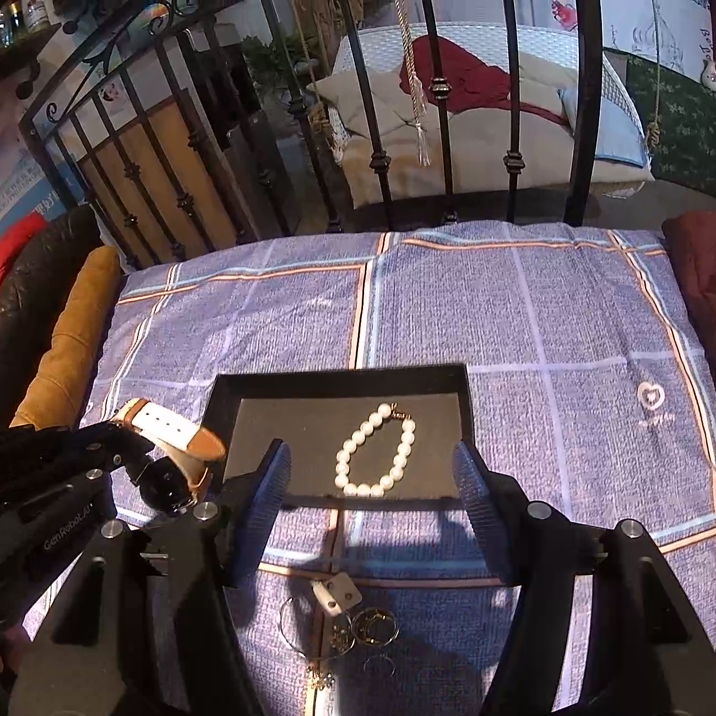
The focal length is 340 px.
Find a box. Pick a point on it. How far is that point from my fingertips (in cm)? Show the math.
Where the fingertips would meet: pixel (372, 449), depth ~ 12.9 cm
Box: pixel (311, 411), depth ~ 27.6 cm
Forward = object depth - fingertip depth = 27.6 - 12.9 = 14.7 cm
Right of the fingertips ~ -5.0 cm
Down from the fingertips ~ 1.0 cm
Total distance = sqrt(forward**2 + right**2 + down**2) = sqrt(14.7**2 + (-5.0)**2 + 1.0**2) = 15.6 cm
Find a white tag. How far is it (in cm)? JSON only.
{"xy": [338, 595], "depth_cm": 18.5}
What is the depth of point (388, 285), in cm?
34.2
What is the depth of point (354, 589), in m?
0.186
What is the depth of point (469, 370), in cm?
27.2
